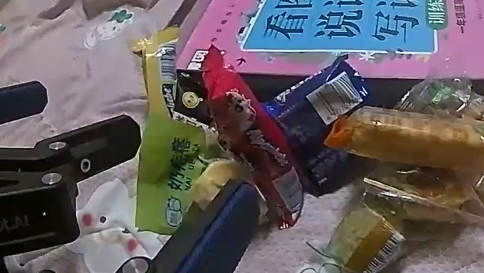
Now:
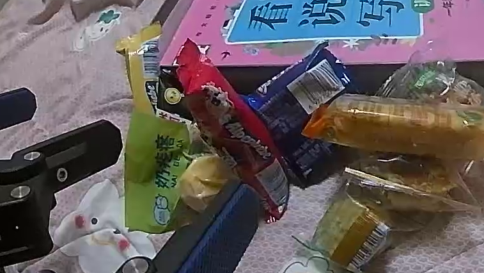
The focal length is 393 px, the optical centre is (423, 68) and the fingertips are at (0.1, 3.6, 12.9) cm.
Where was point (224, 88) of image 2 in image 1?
[247, 95]
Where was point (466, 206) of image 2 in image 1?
[478, 218]
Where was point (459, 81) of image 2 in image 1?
[474, 98]
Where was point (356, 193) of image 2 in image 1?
[372, 202]
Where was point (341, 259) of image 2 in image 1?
[355, 266]
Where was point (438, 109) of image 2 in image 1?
[455, 124]
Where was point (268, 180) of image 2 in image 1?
[284, 187]
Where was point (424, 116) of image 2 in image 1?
[442, 131]
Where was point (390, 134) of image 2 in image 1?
[408, 147]
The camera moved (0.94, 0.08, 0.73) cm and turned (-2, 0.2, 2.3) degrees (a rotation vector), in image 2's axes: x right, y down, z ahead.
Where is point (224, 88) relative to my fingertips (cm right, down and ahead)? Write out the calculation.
In image 1: (247, 95)
Lens distortion: too large to triangulate
Estimated depth: about 17.7 cm
Right of the camera: about -9.9 cm
Down from the camera: about 1.0 cm
From the fingertips = (right, down, depth) - fingertips = (-9.9, 1.0, 17.7) - (0.1, 3.6, 12.9) = (-10.0, -2.6, 4.8) cm
Would closing now pinch that exact spot? no
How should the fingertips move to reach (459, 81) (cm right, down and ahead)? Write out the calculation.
In image 1: (474, 98)
Lens distortion: small
With the camera's turn undone = (474, 98) rotated by (2, -0.2, -2.3) degrees = (473, 82)
Disparity in x = 473 - 459 = 14 px
Pixels from centre = 473 - 423 = 50 px
Depth = (focal length * move right - pixels from centre * move ahead) / disparity = (393 * 0.94 - 50 * 0.73) / 14 = (369.42 - 36.5) / 14 = 332.92 / 14 = 23.8 cm
Right of the camera = (x - centre x) * depth / focal length = (459 - 423) * 23.8 / 393 = 2.2 cm
Down from the camera = (y - centre y) * depth / focal length = (81 - 68) * 23.8 / 393 = 0.8 cm
From the fingertips = (right, down, depth) - fingertips = (2.2, 0.8, 23.8) - (0.1, 3.6, 12.9) = (2.1, -2.8, 10.9) cm
Would closing now pinch that exact spot? no
